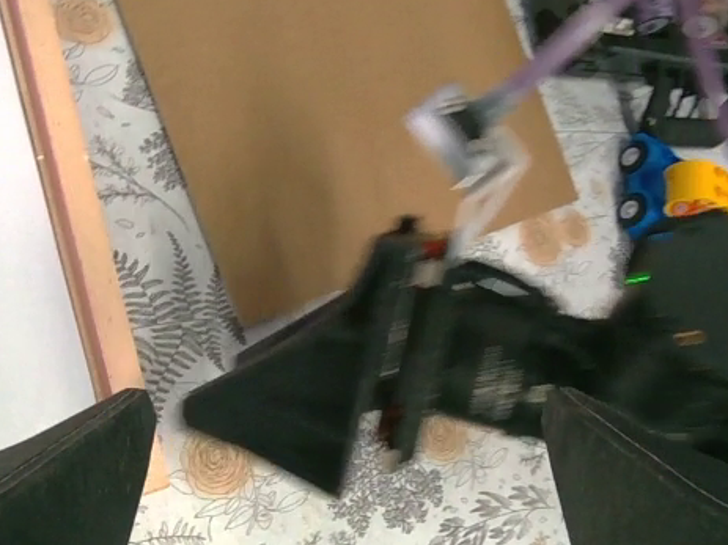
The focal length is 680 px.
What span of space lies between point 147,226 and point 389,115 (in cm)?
18.3

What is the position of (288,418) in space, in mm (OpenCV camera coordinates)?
(-30, 58, 264)

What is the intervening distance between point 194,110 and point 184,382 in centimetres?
14.9

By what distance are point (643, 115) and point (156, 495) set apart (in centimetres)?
48.7

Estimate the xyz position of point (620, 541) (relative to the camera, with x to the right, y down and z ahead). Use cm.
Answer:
(4.1, 4.3, 10.5)

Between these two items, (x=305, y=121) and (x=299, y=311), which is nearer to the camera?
(x=299, y=311)

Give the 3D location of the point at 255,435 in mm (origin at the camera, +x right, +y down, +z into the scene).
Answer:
(-43, 66, 267)

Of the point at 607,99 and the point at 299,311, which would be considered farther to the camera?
the point at 607,99

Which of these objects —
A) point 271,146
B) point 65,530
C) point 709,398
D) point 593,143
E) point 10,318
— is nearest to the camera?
point 65,530

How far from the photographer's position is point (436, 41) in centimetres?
49.0

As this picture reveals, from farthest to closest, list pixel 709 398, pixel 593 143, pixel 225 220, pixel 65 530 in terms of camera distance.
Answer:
pixel 593 143 → pixel 225 220 → pixel 709 398 → pixel 65 530

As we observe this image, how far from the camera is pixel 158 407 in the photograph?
1.089ft

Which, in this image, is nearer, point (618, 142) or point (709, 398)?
point (709, 398)

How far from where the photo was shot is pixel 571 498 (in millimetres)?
128

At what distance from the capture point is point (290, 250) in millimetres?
390

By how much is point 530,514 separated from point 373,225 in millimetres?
221

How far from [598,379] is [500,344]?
3.9 cm

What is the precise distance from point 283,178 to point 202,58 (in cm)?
8.0

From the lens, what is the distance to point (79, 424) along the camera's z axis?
0.113 m

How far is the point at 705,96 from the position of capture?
2.019 feet

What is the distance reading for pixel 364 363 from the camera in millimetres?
251

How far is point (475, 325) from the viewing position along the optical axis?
0.263 metres

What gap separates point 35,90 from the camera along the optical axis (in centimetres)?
32.0
